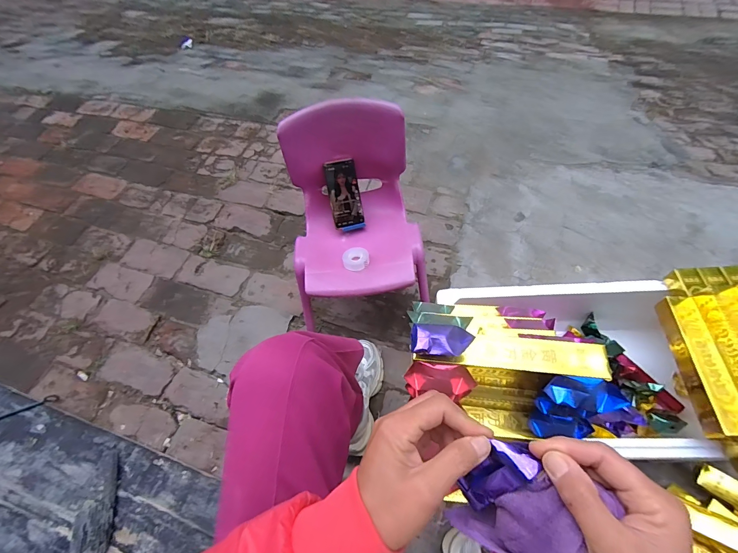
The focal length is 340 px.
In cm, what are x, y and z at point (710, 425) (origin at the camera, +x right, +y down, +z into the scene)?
(50.9, 22.2, 50.4)

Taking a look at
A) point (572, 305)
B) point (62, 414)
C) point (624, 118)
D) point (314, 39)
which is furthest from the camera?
point (314, 39)

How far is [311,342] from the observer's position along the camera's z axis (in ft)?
1.493

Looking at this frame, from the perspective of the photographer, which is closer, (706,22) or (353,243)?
(353,243)

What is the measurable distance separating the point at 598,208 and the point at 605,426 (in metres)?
0.657

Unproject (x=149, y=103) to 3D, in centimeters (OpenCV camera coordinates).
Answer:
(-100.4, -79.4, 154.7)

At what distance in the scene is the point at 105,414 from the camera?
92.2cm

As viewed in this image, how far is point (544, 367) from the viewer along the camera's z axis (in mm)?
415

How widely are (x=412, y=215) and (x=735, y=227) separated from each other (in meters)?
0.867

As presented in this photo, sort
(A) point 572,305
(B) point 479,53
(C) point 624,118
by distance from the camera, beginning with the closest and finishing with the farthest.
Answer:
(A) point 572,305
(C) point 624,118
(B) point 479,53

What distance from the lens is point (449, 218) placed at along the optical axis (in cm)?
110.0

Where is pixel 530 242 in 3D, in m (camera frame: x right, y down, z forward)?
(0.472, -0.098, 0.989)

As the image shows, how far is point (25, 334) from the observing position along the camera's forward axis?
107.0 cm

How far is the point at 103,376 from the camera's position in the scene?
38.27 inches

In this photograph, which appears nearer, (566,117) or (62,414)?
(62,414)

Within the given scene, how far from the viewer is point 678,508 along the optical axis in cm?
20.4

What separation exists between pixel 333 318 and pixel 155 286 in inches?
24.54

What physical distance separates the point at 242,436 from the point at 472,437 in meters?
0.267

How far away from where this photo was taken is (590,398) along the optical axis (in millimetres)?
396

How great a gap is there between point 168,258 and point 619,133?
1611 mm

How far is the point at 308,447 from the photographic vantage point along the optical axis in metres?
0.386

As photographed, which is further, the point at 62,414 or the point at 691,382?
the point at 62,414

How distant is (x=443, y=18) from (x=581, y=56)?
87.9 cm
